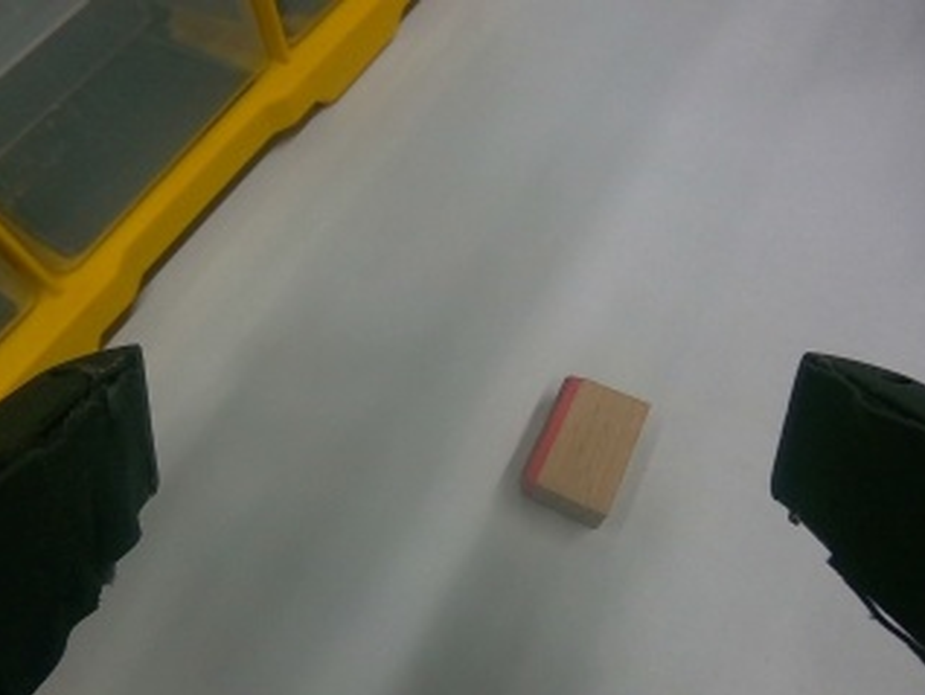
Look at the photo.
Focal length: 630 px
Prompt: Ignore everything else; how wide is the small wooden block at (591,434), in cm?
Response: Around 2.3 centimeters across.

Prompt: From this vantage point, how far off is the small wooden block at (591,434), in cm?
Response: Looks like 17.3 centimeters.

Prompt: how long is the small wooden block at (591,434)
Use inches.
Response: 1.5 inches end to end.

